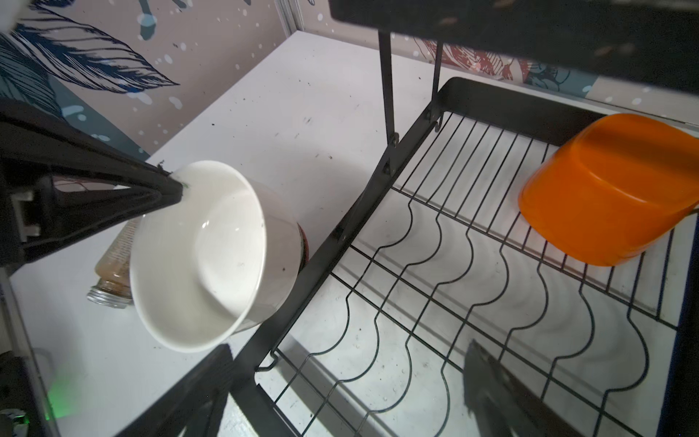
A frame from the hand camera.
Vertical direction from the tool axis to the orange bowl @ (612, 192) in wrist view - Up.
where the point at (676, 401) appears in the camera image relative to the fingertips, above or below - Below.
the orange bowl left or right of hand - Right.
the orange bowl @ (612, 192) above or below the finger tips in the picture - Above.
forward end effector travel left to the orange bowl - 0.116 m.
